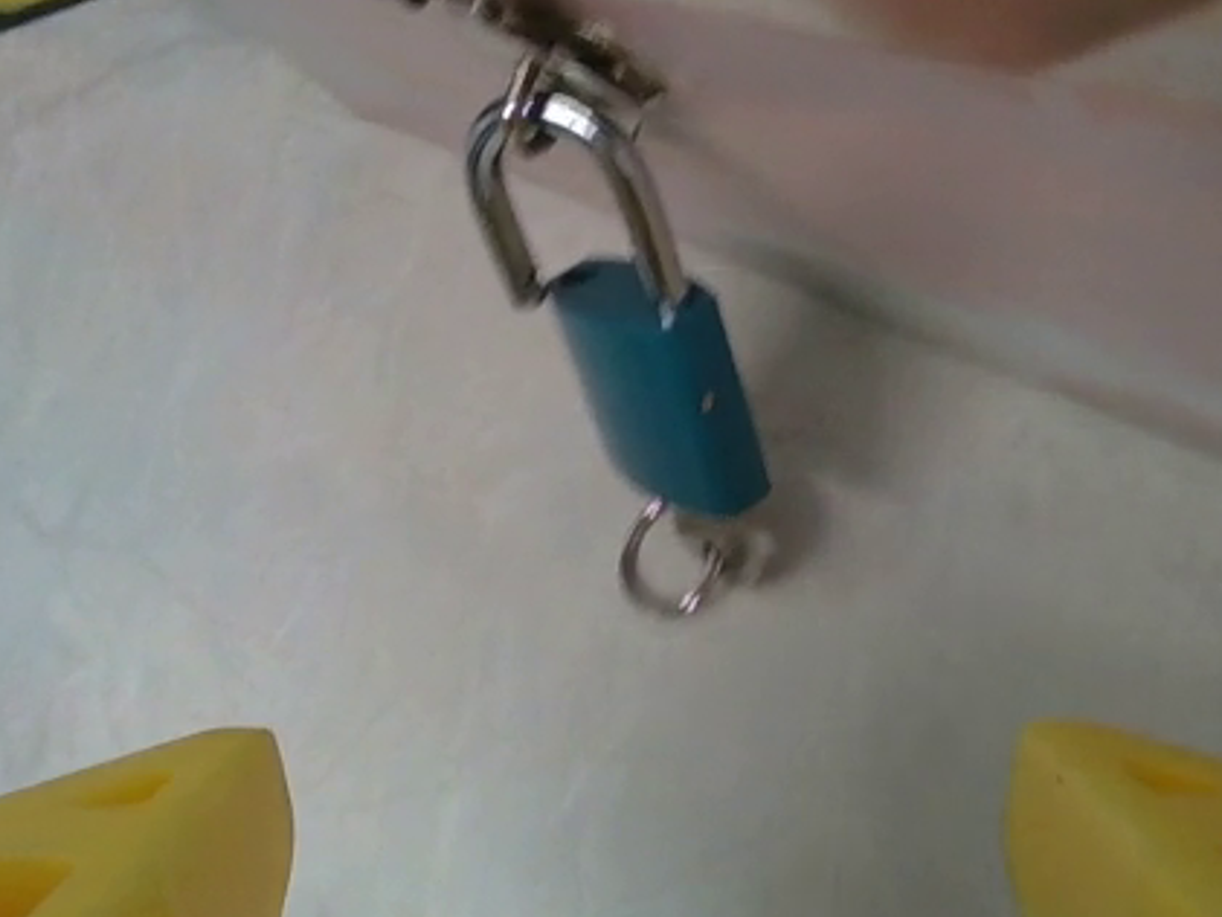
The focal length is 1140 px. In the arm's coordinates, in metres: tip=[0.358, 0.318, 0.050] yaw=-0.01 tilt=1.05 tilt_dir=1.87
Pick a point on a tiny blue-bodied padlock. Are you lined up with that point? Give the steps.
Tiny blue-bodied padlock: pixel (654, 396)
Going straight down, the gripper lands at: (811, 836)
Gap right in the image: about -0.003 m
Gap up in the image: about 0.040 m
Image right, in the arm's axes = (cos(yaw), sin(yaw)) = (cos(-0.01), sin(-0.01)) = (1.000, -0.010)
Image up, in the arm's axes = (-sin(yaw), cos(yaw)) = (0.010, 1.000)
Move = gap right * image right + gap up * image up = -0.003 * (1.000, -0.010) + 0.040 * (0.010, 1.000) = (-0.003, 0.040) m
Target = tip + move = (0.358, 0.318) + (-0.003, 0.040) = (0.355, 0.358) m
Distance to move = sqrt((-0.003)^2 + 0.040^2) = 0.040 m
Lined up (within 0.02 m)? 0.040 >= 0.02, so no
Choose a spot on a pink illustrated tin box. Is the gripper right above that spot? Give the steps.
Pink illustrated tin box: pixel (1162, 207)
Going straight down, the gripper lands at: (811, 836)
Gap right in the image: about 0.048 m
Gap up in the image: about 0.031 m
Image right, in the arm's axes = (cos(yaw), sin(yaw)) = (cos(-0.01), sin(-0.01)) = (1.000, -0.010)
Image up, in the arm's axes = (-sin(yaw), cos(yaw)) = (0.010, 1.000)
Move = gap right * image right + gap up * image up = 0.048 * (1.000, -0.010) + 0.031 * (0.010, 1.000) = (0.048, 0.031) m
Target = tip + move = (0.358, 0.318) + (0.048, 0.031) = (0.406, 0.349) m
Distance to move = sqrt(0.048^2 + 0.031^2) = 0.057 m
Lined up (within 0.02 m)? 0.057 >= 0.02, so no
